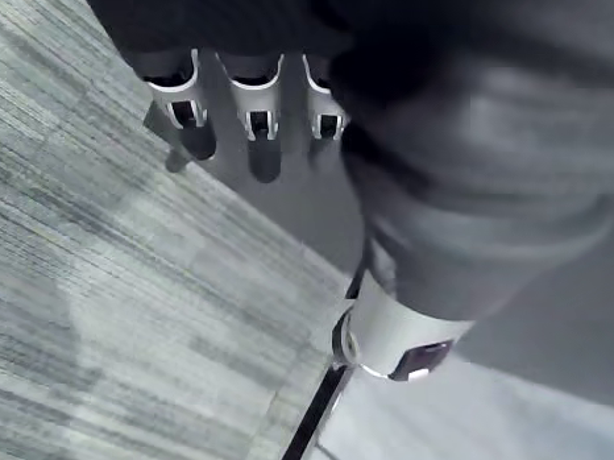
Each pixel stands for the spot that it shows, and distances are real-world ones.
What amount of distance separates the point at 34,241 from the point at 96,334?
147 mm

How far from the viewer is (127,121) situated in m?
0.566

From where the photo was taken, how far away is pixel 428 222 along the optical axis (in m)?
0.071

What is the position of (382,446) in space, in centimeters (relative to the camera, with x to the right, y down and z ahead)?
(10.5, 29.8, 55.1)

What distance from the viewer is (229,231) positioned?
641 millimetres

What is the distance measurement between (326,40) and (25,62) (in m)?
0.593

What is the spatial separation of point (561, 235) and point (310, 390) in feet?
2.326

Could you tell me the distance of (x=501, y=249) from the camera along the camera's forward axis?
0.073m

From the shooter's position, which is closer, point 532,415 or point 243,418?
point 532,415

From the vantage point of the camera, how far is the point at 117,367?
57.6 cm

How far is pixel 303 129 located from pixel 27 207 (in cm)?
46.5

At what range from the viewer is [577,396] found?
39.7 cm

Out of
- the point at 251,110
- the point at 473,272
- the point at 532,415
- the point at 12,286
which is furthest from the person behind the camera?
the point at 12,286

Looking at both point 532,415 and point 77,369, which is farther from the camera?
point 77,369

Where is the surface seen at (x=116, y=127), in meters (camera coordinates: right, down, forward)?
(-0.264, -0.143, 0.559)

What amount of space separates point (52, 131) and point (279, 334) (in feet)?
1.476

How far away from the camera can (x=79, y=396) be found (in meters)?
0.555

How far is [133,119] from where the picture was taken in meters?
0.569

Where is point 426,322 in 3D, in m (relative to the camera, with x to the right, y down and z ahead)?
(0.031, 0.024, 0.102)

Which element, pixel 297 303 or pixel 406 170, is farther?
pixel 297 303

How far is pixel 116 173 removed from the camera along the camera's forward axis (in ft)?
1.846

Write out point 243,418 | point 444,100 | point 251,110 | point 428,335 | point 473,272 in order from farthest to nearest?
1. point 243,418
2. point 251,110
3. point 428,335
4. point 473,272
5. point 444,100

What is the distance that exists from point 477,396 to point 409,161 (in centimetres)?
50.3
